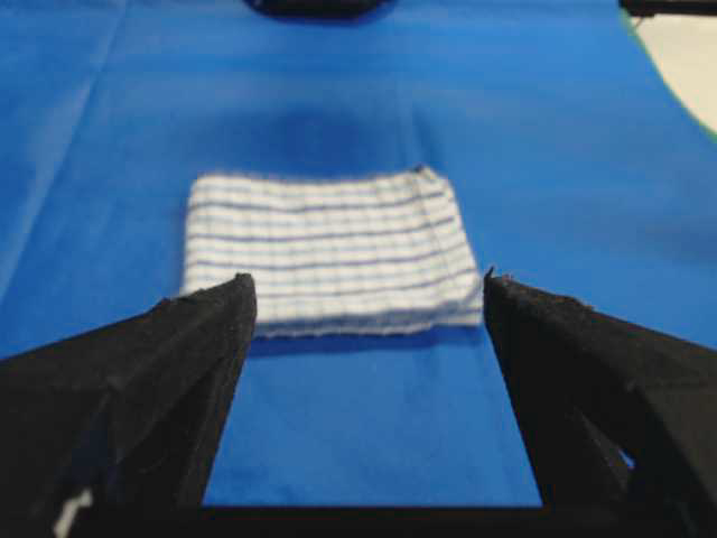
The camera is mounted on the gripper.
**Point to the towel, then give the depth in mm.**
column 328, row 252, 463 millimetres

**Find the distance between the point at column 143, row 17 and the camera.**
Its depth is about 714 millimetres.

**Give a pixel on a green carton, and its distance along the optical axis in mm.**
The camera can't see the green carton from here.

